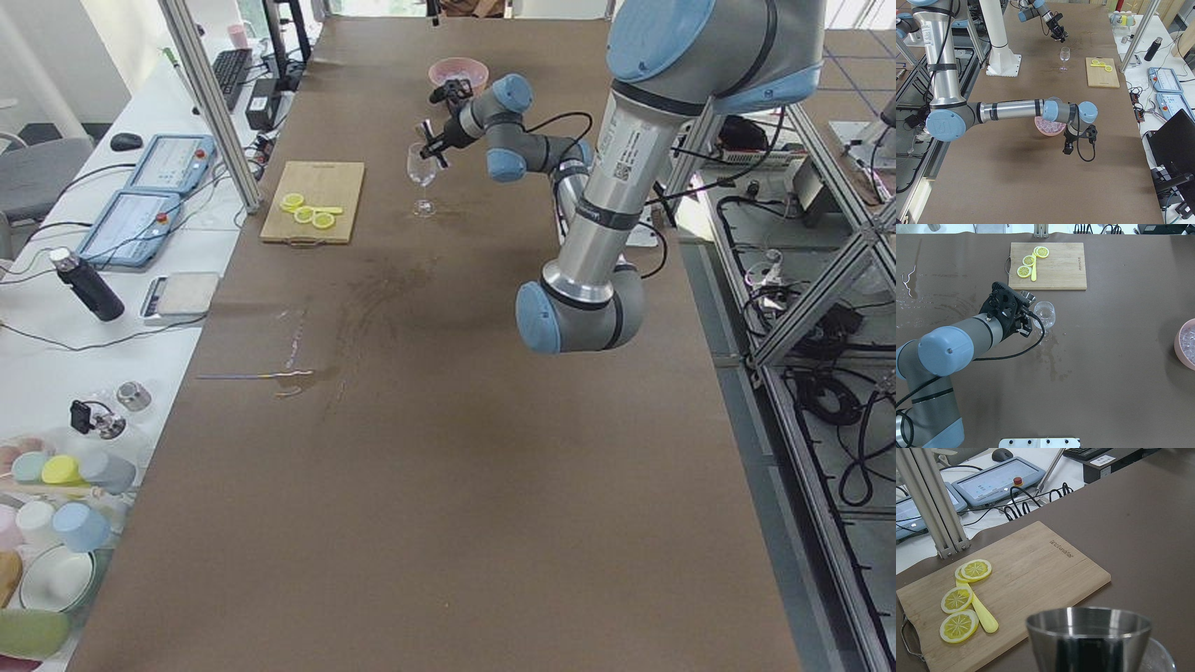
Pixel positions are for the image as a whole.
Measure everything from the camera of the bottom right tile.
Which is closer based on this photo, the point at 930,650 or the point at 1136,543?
the point at 930,650

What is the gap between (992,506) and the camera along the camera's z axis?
0.963 metres

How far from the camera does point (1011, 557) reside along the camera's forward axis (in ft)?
1.908

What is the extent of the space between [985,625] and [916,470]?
29.1cm

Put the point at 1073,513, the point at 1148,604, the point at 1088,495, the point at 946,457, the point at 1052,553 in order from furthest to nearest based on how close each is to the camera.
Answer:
1. the point at 946,457
2. the point at 1088,495
3. the point at 1073,513
4. the point at 1052,553
5. the point at 1148,604

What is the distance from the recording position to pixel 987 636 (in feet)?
1.471

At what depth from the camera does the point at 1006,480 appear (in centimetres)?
104.3

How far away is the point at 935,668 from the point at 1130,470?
712 millimetres

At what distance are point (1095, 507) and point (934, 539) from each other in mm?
378

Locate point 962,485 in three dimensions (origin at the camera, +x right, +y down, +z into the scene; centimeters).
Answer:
(-30.2, -27.2, 105.8)

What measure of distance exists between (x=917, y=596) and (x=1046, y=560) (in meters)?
0.247

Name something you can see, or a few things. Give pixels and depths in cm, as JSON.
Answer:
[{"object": "jigger", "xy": [1089, 662], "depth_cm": 17.4}]

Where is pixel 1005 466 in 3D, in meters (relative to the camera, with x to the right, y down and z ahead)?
(-0.158, -0.366, 1.136)

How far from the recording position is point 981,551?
60.8cm

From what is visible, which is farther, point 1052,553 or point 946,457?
point 946,457

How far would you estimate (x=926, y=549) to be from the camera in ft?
2.757

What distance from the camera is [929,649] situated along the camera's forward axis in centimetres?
44.5

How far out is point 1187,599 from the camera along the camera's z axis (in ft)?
1.540
